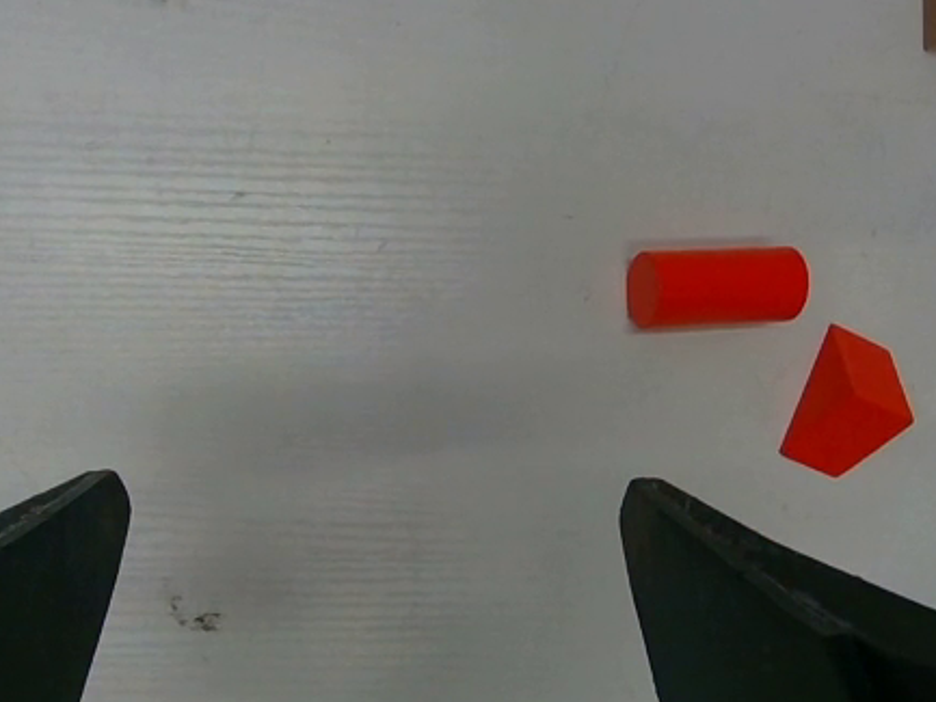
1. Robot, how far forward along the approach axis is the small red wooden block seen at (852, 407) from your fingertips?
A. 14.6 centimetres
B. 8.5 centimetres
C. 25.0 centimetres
B
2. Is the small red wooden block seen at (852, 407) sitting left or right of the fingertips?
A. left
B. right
B
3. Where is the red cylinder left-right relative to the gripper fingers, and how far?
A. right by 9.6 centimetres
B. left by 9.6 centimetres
A
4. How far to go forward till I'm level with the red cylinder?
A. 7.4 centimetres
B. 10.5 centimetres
B
